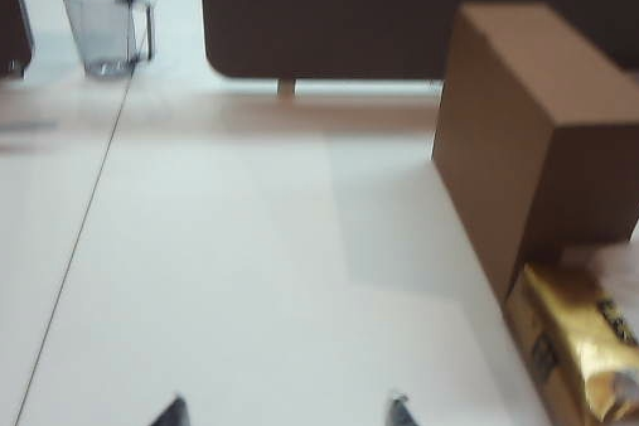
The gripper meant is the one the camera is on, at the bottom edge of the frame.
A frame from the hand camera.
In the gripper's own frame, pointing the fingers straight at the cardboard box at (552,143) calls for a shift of 5.8 inches right and 3.1 inches down.
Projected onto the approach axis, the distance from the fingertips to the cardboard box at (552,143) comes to 11.4 inches.
